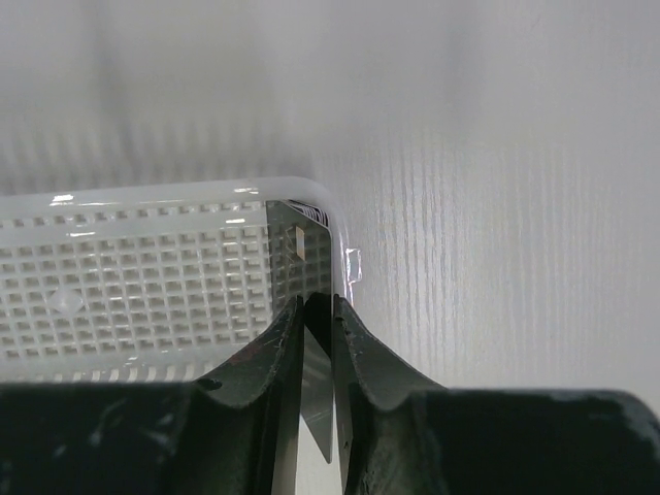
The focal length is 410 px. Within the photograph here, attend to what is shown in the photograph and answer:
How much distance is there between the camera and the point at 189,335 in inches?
7.73

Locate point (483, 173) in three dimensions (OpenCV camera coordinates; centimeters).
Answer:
(7.1, -3.6, 18.7)

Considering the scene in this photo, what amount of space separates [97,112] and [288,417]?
0.163 metres

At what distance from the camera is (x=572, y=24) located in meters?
0.173

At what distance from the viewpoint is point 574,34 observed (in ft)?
0.572

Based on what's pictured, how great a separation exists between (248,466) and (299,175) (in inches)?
5.68

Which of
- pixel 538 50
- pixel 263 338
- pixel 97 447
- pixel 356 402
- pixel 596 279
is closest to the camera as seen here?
pixel 97 447

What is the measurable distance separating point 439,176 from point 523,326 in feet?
0.293

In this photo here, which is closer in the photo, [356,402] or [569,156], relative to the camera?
[356,402]

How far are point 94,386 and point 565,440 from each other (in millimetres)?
39

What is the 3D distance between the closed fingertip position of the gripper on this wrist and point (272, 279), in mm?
49

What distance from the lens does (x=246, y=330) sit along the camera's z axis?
0.197 m

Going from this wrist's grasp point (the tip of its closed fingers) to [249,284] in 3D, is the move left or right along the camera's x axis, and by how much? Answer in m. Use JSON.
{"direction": "left", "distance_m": 0.035}

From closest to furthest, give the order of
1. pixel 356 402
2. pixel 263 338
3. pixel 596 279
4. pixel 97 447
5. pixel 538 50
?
pixel 97 447 → pixel 356 402 → pixel 263 338 → pixel 538 50 → pixel 596 279

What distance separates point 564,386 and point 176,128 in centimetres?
23.4

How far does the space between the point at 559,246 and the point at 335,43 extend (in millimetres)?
142

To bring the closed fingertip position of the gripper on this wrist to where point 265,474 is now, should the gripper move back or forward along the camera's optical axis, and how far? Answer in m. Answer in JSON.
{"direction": "back", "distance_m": 0.088}

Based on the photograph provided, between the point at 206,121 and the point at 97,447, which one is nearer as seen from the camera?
the point at 97,447

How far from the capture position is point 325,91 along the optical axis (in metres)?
0.176

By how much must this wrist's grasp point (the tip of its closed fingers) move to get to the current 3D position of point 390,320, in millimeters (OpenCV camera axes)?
(34, 14, 53)

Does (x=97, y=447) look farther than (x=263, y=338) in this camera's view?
No

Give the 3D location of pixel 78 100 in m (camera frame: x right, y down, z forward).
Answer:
(-0.108, -0.065, 0.172)

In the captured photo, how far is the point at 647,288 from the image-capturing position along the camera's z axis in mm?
204

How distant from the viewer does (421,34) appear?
172 mm

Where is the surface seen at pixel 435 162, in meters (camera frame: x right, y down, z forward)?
(0.048, -0.040, 0.185)

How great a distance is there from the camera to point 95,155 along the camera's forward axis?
0.583 ft

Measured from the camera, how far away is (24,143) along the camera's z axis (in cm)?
17.6
